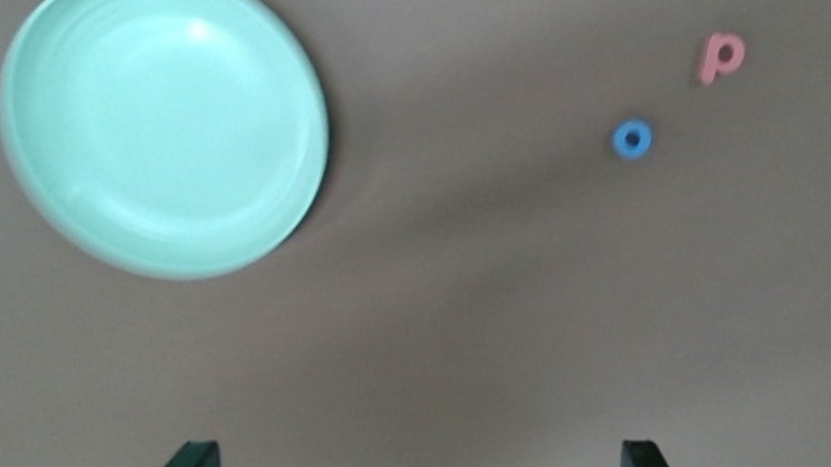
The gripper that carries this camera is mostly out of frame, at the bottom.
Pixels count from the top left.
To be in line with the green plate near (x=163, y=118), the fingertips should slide 7 inches to the left.
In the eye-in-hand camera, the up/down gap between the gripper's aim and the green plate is 4 inches up.
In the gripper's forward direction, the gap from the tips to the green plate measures 11 inches.
